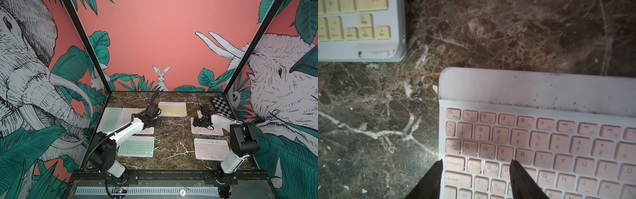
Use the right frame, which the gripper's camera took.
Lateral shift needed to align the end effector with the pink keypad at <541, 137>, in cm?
right: 6.0
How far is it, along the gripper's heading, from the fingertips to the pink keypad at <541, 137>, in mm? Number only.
16
